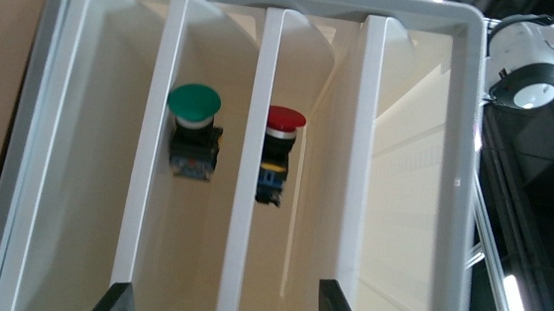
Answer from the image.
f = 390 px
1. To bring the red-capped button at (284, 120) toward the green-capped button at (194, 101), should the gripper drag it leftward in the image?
yes
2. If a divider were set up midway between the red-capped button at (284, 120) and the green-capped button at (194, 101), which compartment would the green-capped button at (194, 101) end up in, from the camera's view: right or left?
left
